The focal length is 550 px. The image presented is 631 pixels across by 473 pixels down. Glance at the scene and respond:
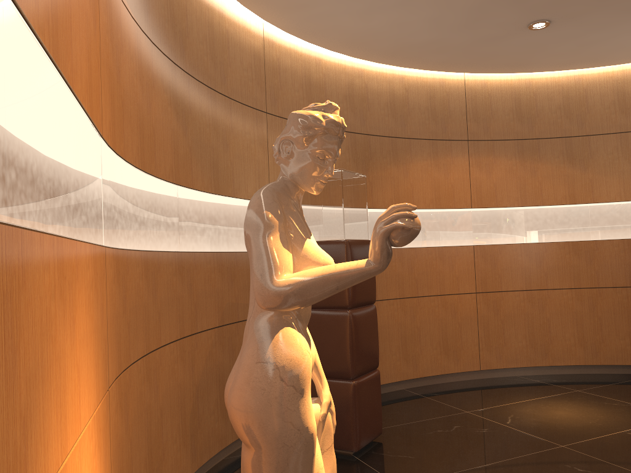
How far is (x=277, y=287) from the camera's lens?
52.9 inches

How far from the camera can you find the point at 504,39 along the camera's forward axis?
500 centimetres

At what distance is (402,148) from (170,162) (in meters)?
3.09

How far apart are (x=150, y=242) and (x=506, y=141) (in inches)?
177

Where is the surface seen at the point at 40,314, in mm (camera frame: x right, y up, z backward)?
(-542, -153, -1076)

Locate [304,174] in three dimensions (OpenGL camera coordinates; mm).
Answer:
(-33, 180, -1592)

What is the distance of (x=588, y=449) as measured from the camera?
3.72 meters

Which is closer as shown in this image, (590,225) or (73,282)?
(73,282)

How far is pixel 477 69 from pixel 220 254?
3.63m

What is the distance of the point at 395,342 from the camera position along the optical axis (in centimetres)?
552

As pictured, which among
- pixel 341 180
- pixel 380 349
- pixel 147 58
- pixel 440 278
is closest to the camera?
pixel 147 58

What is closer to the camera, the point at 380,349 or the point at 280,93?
the point at 280,93

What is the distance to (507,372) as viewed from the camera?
5.97 metres

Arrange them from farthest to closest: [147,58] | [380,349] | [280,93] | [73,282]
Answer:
[380,349], [280,93], [147,58], [73,282]

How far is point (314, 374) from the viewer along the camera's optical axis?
180 centimetres

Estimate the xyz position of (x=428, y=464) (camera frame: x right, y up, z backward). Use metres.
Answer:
(0.74, -1.49, -3.58)

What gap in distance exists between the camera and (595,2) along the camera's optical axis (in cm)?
433

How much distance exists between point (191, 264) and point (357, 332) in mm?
1239

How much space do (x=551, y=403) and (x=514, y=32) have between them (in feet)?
10.9

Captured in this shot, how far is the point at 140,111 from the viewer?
2753 millimetres

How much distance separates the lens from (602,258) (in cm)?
591

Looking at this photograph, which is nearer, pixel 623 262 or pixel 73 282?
pixel 73 282

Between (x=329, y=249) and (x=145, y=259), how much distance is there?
147 cm
